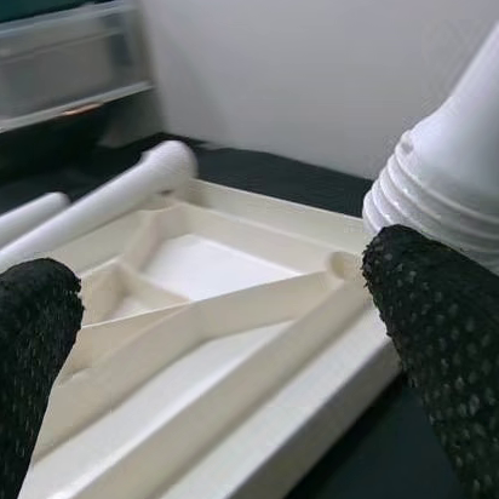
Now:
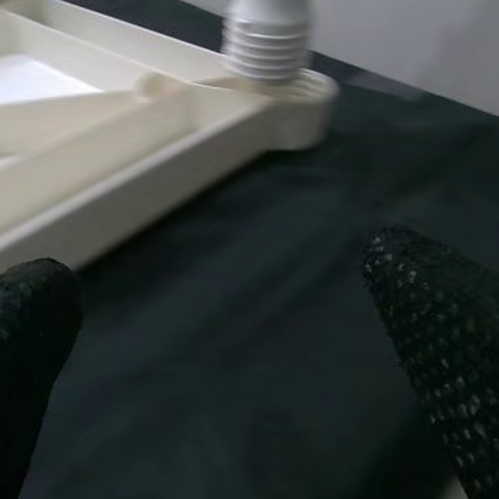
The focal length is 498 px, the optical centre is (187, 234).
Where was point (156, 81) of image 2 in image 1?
[337, 258]
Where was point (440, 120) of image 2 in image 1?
out of view
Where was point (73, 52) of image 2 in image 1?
[246, 232]
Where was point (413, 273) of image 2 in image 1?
on the gripper
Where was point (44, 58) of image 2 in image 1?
[216, 238]
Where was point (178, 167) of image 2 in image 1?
hidden
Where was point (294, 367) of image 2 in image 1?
out of view
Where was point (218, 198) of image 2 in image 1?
hidden
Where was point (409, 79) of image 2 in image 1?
out of view
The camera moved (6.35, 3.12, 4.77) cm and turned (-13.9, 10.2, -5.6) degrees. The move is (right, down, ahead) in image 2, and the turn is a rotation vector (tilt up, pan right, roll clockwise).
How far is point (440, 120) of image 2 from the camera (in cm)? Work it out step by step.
Match in image 1: out of view, so can't triangulate
Estimated depth ≈ 33.1 cm
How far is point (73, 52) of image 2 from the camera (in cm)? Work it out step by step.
Match in image 1: (246, 232)
Lens distortion: small
With the camera's turn undone = (246, 232) rotated by (13.9, -10.2, 5.6) degrees = (163, 110)
Disparity in x = 163 − 73 = 90 px
Pixels from centre = 163 − 187 = -24 px
Depth = (focal length × move right − pixels from centre × move ahead) / disparity = (498 × 6.35 − (-24) × 4.77) / 90 = (3162.3 − (-114.48)) / 90 = 3276.78 / 90 = 36.4 cm
